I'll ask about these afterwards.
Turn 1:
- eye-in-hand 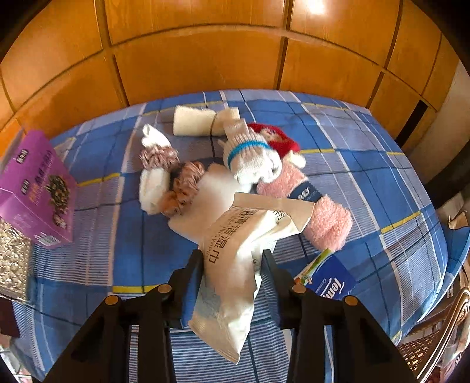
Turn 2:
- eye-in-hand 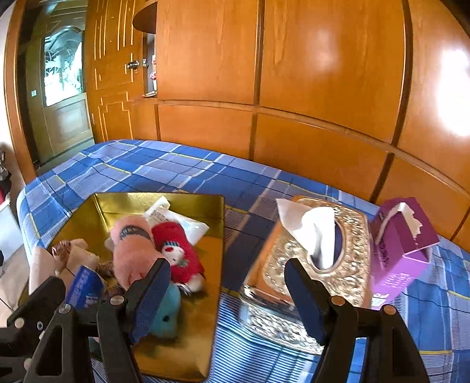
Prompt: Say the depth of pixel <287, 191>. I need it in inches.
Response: 17.4 inches

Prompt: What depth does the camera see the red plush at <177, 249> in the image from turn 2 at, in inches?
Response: 8.9 inches

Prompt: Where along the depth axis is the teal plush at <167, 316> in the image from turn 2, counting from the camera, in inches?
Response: 6.2 inches

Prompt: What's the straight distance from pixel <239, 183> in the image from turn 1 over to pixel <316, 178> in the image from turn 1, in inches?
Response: 4.7 inches

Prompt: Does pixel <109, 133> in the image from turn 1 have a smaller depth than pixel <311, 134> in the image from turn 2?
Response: Yes

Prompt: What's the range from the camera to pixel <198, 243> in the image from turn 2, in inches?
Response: 11.9 inches

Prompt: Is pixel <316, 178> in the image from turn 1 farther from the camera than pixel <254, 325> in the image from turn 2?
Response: Yes

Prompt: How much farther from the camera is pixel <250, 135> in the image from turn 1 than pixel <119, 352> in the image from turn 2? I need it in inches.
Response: 5.8 inches

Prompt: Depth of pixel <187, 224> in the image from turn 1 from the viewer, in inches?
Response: 7.0 inches

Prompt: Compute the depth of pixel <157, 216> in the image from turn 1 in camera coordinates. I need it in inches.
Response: 7.8 inches

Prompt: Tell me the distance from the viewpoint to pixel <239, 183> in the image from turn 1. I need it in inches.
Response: 7.9 inches

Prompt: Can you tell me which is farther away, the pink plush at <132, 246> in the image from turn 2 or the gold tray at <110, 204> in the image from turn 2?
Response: The gold tray

